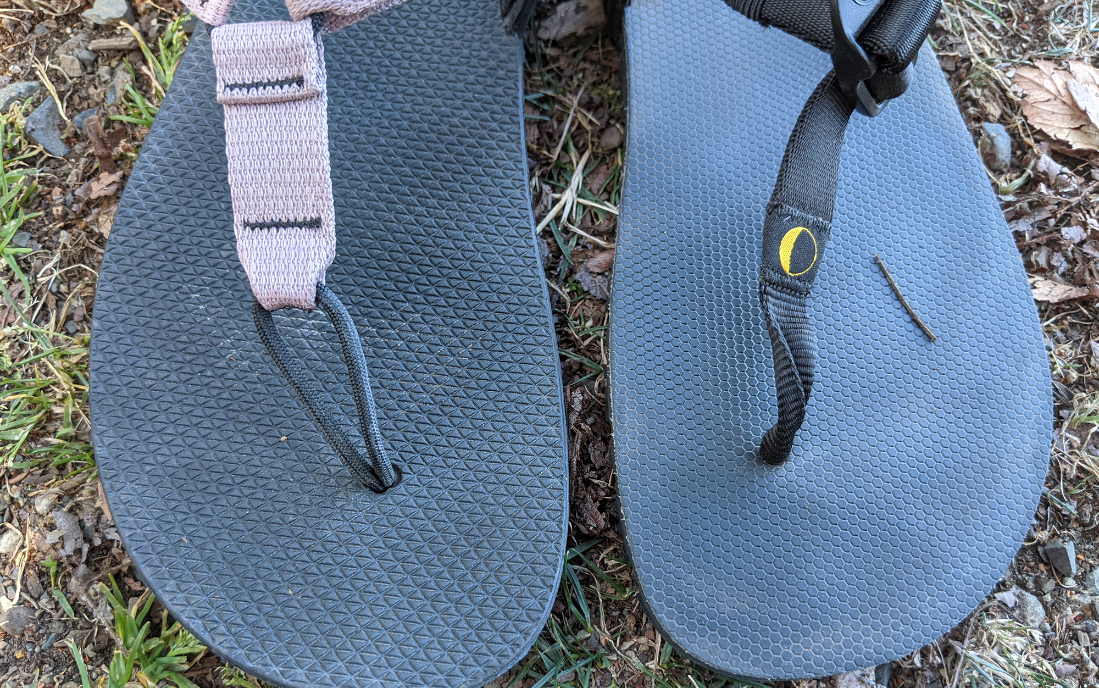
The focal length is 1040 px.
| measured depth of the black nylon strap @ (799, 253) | 9.7 inches |
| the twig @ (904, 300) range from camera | 10.7 inches |
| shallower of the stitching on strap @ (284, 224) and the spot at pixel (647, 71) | the stitching on strap @ (284, 224) |
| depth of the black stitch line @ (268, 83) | 9.1 inches |
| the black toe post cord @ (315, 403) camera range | 9.0 inches |
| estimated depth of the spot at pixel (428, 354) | 10.2 inches |
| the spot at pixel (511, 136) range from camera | 11.1 inches |
